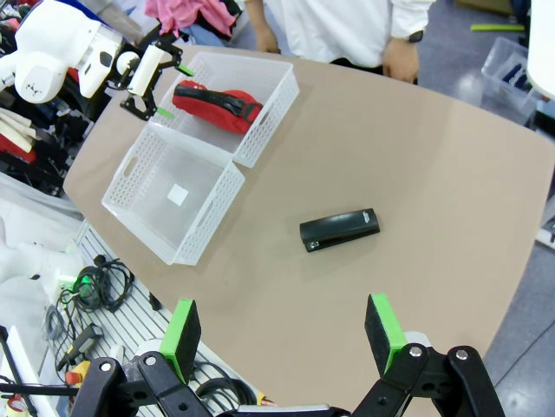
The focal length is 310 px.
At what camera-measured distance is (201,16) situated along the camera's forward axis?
6.206 feet

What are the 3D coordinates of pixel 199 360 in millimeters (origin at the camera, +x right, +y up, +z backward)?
(-178, -330, -653)

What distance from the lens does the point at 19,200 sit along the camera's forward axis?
1.56m

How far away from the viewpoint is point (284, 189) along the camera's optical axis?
552mm

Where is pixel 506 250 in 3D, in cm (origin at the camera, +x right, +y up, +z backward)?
(33.5, -5.2, -37.6)

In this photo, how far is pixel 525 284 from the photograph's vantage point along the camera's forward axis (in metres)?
1.03

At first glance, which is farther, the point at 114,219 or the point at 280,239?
the point at 114,219

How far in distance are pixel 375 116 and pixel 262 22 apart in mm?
473

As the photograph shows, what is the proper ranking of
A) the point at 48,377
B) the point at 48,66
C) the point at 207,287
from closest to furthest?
1. the point at 48,66
2. the point at 207,287
3. the point at 48,377

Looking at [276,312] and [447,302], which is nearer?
[447,302]

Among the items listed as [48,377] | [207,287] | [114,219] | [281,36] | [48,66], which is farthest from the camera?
[281,36]

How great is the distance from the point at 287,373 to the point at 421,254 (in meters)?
0.27

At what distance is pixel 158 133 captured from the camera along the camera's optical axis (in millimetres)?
674

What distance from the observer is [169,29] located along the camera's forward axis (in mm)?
1878

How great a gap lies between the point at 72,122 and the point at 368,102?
334.3cm

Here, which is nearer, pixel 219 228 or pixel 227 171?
pixel 227 171

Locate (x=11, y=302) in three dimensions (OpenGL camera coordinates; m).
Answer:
(-1.844, -0.607, -1.555)

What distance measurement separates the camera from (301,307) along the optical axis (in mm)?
475

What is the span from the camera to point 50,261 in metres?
0.81

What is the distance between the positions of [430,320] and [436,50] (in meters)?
1.76

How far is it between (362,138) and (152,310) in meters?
0.65

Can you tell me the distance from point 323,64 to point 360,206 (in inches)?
12.98

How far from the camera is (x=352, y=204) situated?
1.626ft
